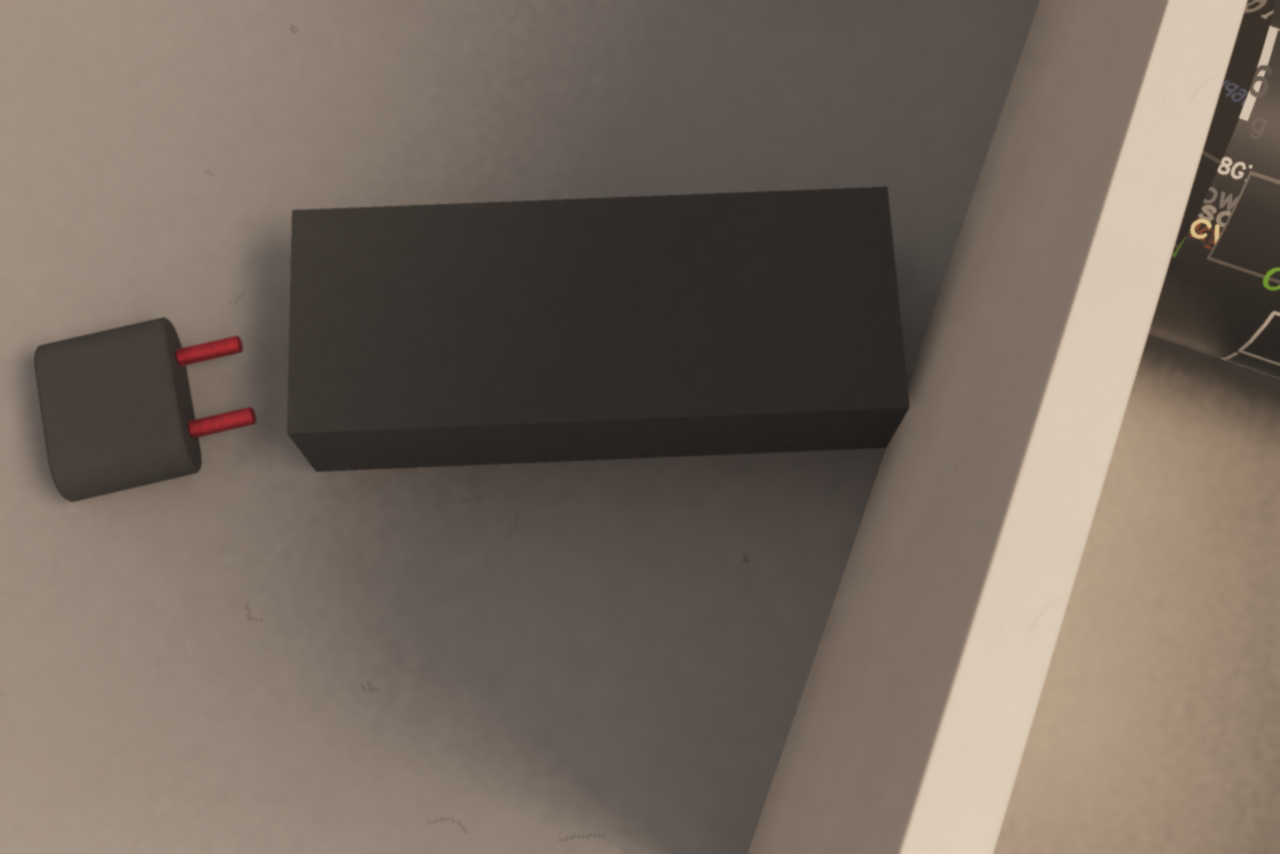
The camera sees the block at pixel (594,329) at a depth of 35 cm.
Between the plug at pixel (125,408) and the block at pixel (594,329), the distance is 11 cm.
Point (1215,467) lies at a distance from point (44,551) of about 29 cm.
